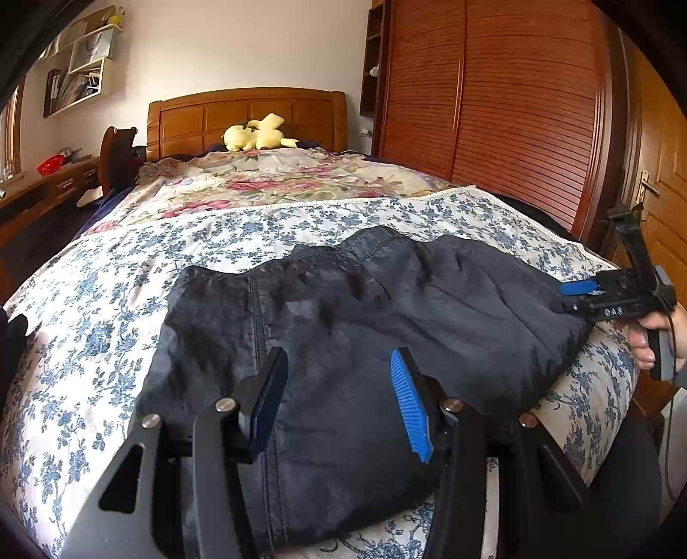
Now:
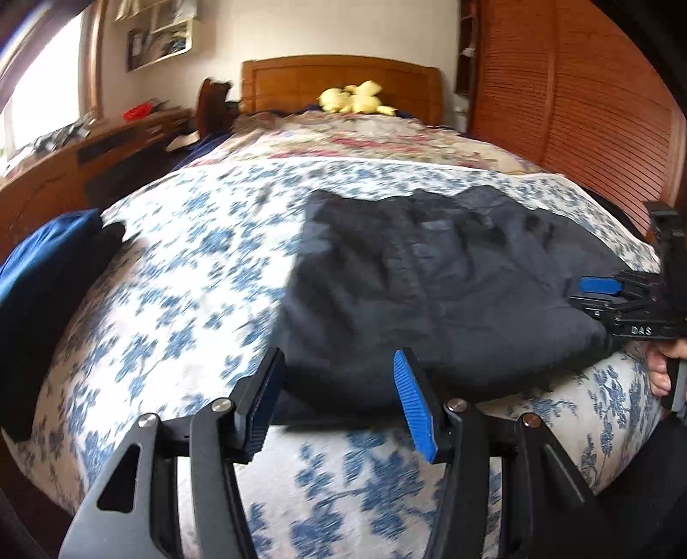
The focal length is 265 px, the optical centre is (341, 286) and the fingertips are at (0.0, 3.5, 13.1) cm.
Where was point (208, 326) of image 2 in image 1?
[95, 446]
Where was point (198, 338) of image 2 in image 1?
[89, 461]
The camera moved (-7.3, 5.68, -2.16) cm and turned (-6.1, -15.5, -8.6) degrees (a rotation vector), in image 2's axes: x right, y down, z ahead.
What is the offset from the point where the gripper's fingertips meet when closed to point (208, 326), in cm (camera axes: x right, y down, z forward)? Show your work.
Match in image 1: (95, 446)
Lens distortion: too large to triangulate
Depth by eye ~ 19.9 cm
Right of the camera ~ -11.1 cm
Down from the camera ~ 3.3 cm
From the fingertips = (right, down, depth) - fingertips = (-11.1, 3.3, 19.9) - (0.0, 3.5, 13.1) = (-11.1, -0.2, 6.8) cm
Between the fingers? no
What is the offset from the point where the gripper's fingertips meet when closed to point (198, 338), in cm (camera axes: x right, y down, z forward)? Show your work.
Match in image 1: (89, 461)
Lens distortion: too large to triangulate
Depth by eye ~ 18.6 cm
Right of the camera ~ -11.4 cm
Down from the camera ~ 4.2 cm
From the fingertips = (right, down, depth) - fingertips = (-11.4, 4.2, 18.6) - (0.0, 3.5, 13.1) = (-11.4, 0.7, 5.5) cm
Between the fingers? no
